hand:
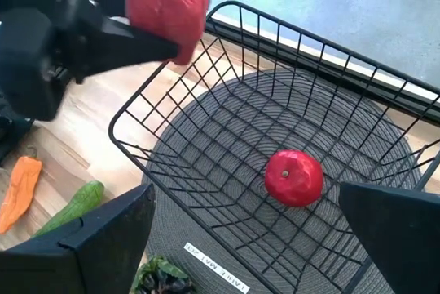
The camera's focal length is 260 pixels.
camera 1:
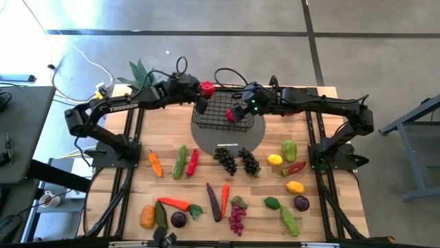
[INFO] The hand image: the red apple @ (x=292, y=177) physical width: 0.07 metres
